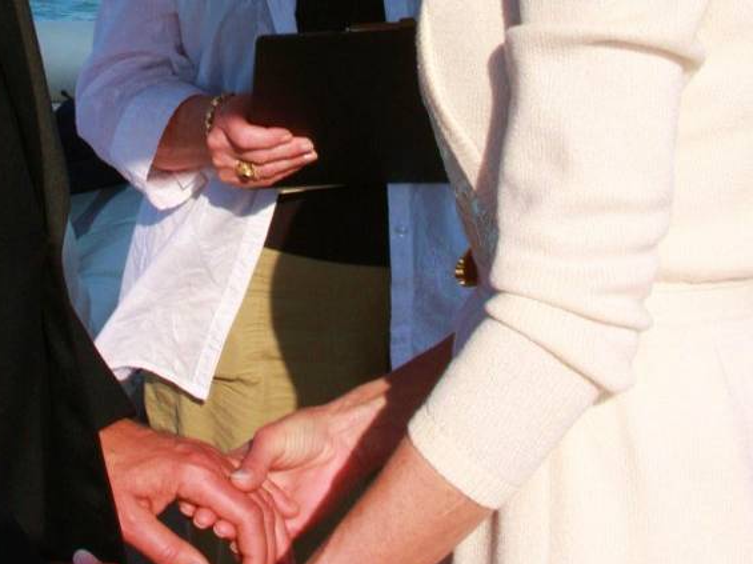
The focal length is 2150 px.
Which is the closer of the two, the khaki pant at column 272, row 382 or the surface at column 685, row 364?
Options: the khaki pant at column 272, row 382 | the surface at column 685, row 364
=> the surface at column 685, row 364
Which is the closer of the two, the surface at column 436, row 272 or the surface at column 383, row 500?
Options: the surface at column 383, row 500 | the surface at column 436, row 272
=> the surface at column 383, row 500
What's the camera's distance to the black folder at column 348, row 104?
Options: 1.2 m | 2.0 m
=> 2.0 m
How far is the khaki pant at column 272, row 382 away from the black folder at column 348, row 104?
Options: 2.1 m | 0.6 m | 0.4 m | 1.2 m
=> 0.4 m
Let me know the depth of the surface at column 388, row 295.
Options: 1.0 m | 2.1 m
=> 2.1 m
